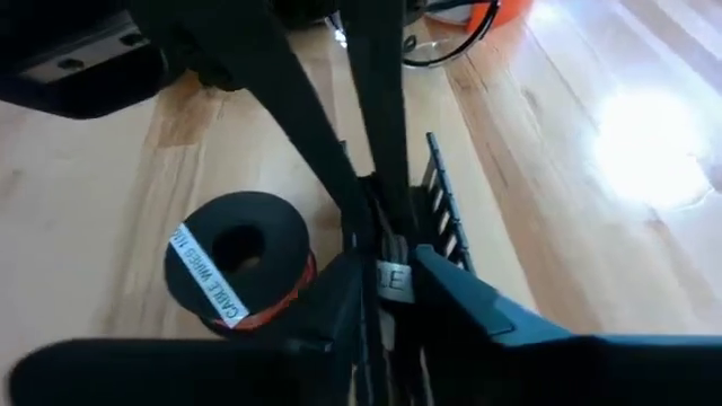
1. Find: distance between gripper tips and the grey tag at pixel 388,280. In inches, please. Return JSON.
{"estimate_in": 0.3}
